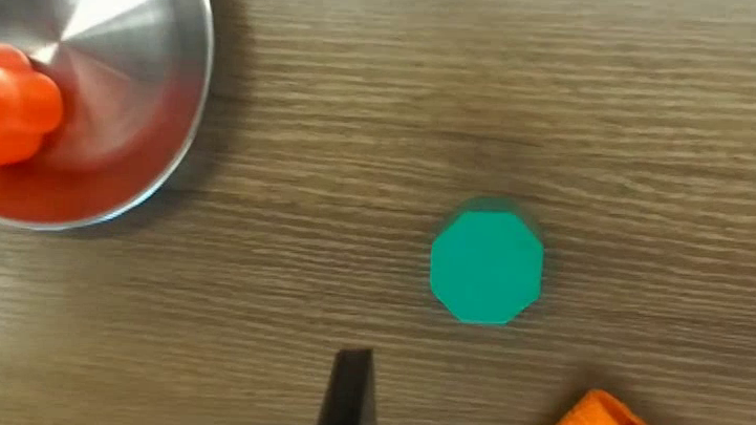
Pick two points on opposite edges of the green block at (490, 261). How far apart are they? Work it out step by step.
Real size ≈ 4.0 cm
Endpoints: (430, 261), (543, 261)
Apparent size = 543 − 430 = 113 px
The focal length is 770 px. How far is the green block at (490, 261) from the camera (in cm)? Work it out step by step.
Distance from the camera = focal length × real size ÷ apparent size = 770 × 4.0 ÷ 113 = 27.3 cm
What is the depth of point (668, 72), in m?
0.275
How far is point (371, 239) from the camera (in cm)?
29.6
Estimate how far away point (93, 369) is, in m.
0.320
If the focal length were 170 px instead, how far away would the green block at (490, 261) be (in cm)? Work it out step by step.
Distance from the camera = focal length × real size ÷ apparent size = 170 × 4.0 ÷ 113 = 6.0 cm
